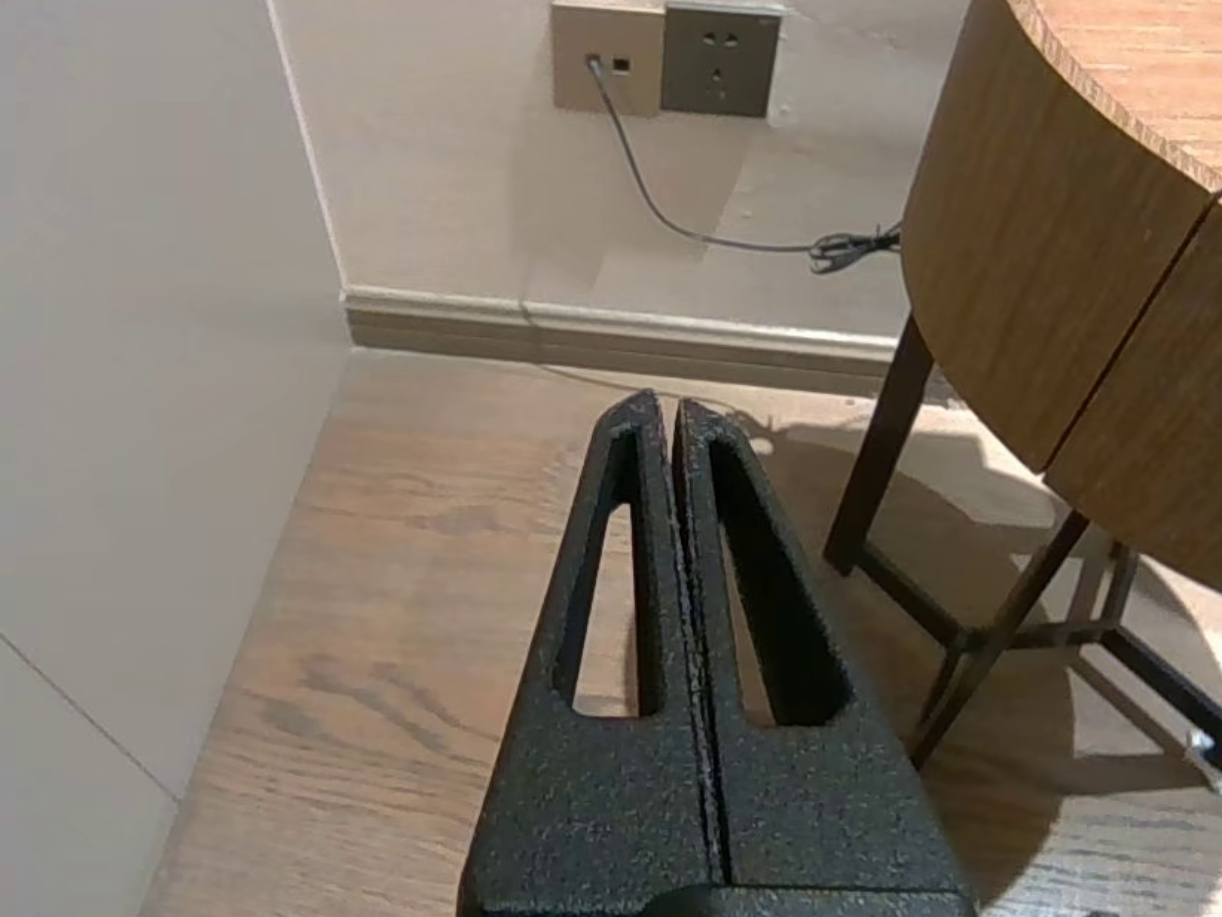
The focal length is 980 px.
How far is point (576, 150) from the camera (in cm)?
82.0
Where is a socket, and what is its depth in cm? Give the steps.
Pixel: (723, 39)
Edge pixels: (665, 55), (775, 63)
Apparent size = √((775 - 665)² + (63 - 55)²) = 110 px
Real size ≈ 8.2 cm
Distance from the camera = focal length × real size / apparent size = 980 × 8.2 / 110 = 73.1 cm
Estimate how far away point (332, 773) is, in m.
0.757
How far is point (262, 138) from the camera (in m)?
0.767
